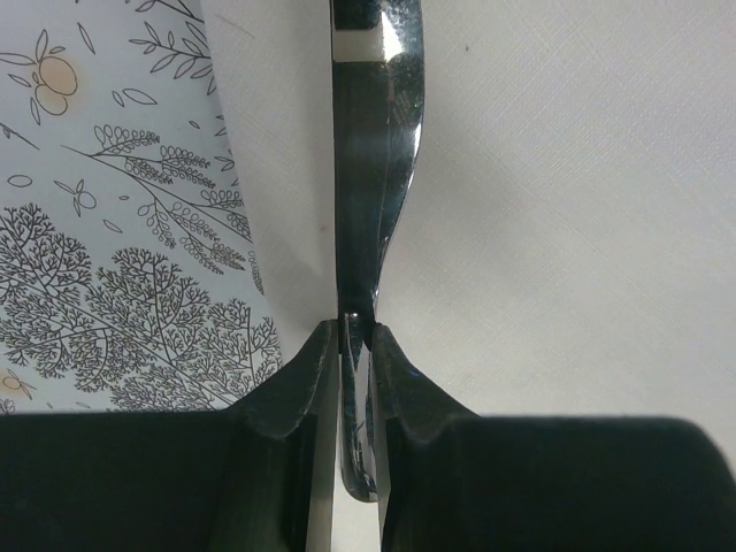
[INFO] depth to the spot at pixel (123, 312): 16.6 cm
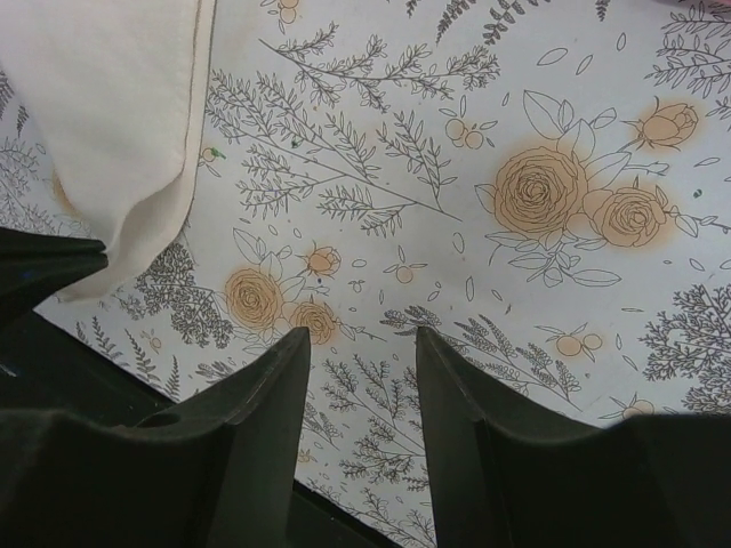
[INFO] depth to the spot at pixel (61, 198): 30.6 cm
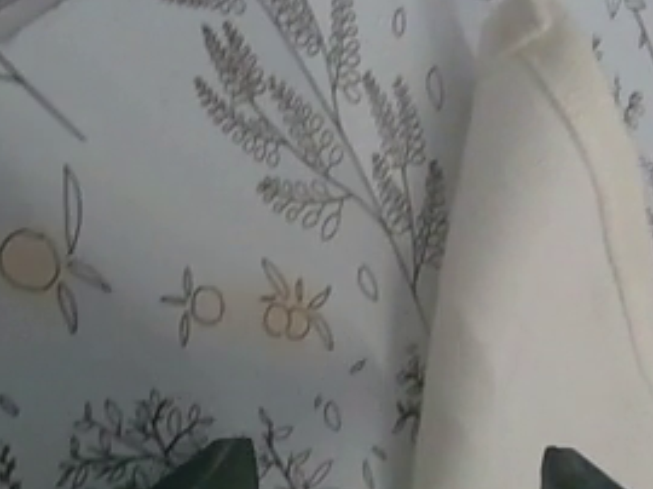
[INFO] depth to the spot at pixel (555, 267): 17.6 cm
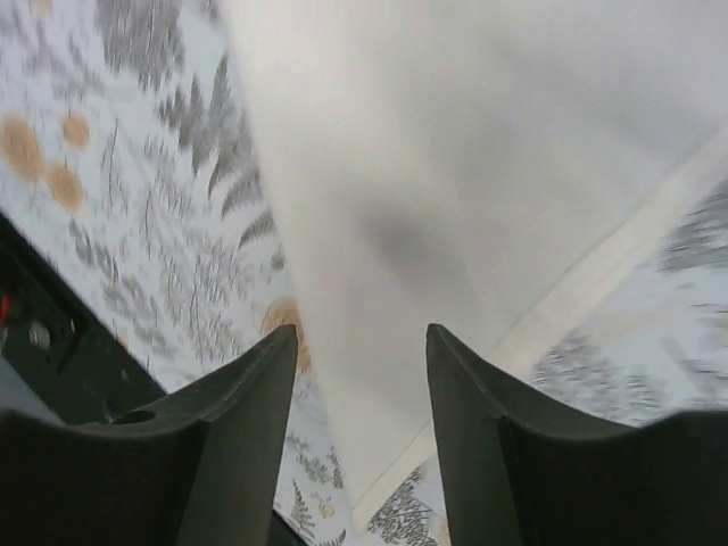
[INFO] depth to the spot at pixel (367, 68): 18.1 cm
